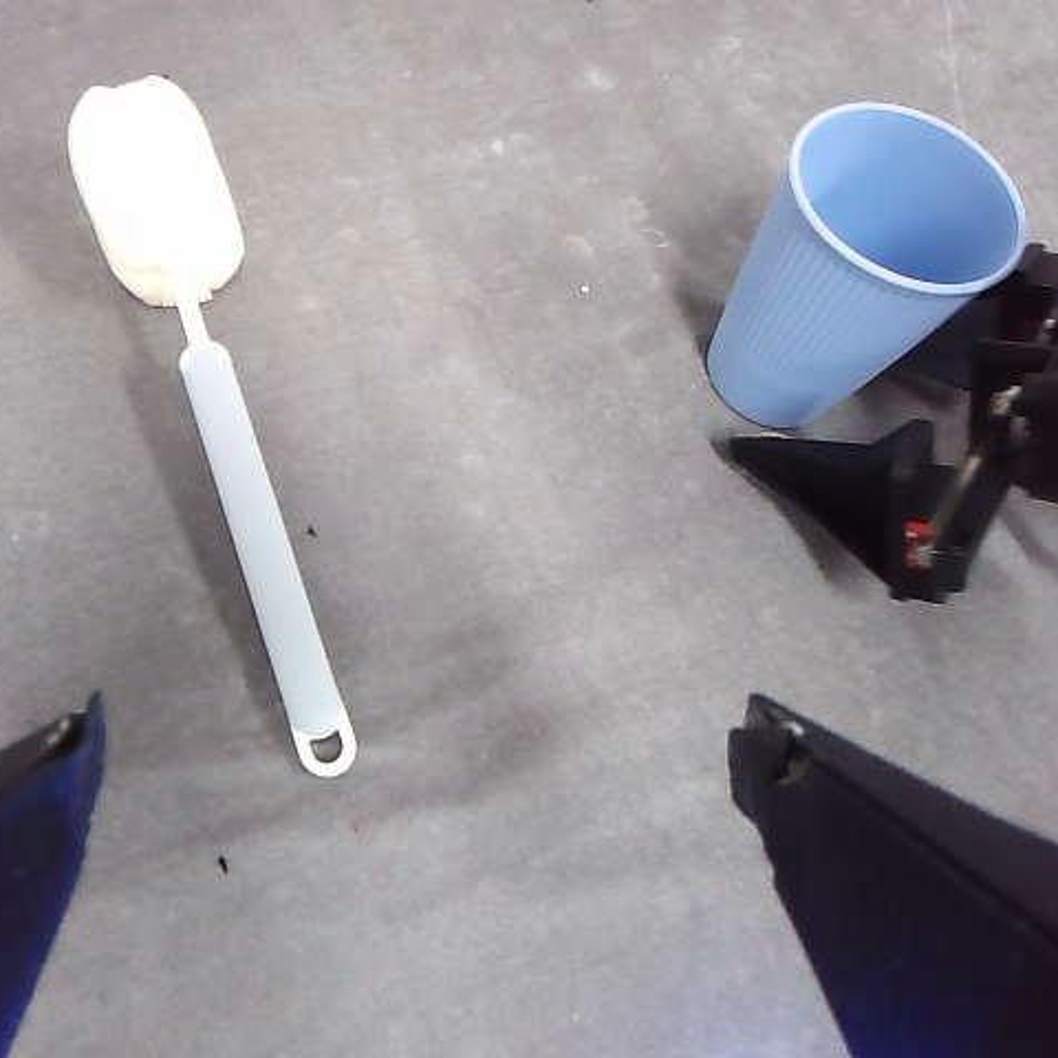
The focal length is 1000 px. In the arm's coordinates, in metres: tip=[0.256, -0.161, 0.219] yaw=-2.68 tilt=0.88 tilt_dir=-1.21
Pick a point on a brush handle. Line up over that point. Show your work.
Brush handle: pixel (311, 699)
Where the gripper would land: (345, 944)
Error right in the image ~ -0.015 m
Error up in the image ~ 0.076 m
Image right, in the arm's axes = (cos(yaw), sin(yaw)) = (cos(-2.68), sin(-2.68)) = (-0.895, -0.445)
Image up, in the arm's axes = (-sin(yaw), cos(yaw)) = (0.445, -0.895)
Move = error right * image right + error up * image up = -0.015 * (-0.895, -0.445) + 0.076 * (0.445, -0.895) = (0.047, -0.061) m
Target = tip + move = (0.256, -0.161) + (0.047, -0.061) = (0.303, -0.222) m
Distance to move = sqrt(0.047**2 + (-0.061)**2) = 0.077 m
Lined up already (within 0.02 m)? 0.077 >= 0.02, so no
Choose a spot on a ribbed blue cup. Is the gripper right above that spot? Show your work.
Ribbed blue cup: pixel (895, 219)
Where the gripper would land: (345, 944)
Error right in the image ~ 0.187 m
Error up in the image ~ 0.237 m
Image right, in the arm's axes = (cos(yaw), sin(yaw)) = (cos(-2.68), sin(-2.68)) = (-0.895, -0.445)
Image up, in the arm's axes = (-sin(yaw), cos(yaw)) = (0.445, -0.895)
Move = error right * image right + error up * image up = 0.187 * (-0.895, -0.445) + 0.237 * (0.445, -0.895) = (-0.062, -0.295) m
Target = tip + move = (0.256, -0.161) + (-0.062, -0.295) = (0.194, -0.456) m
Distance to move = sqrt((-0.062)**2 + (-0.295)**2) = 0.301 m
Lined up (within 0.02 m)? 0.301 >= 0.02, so no
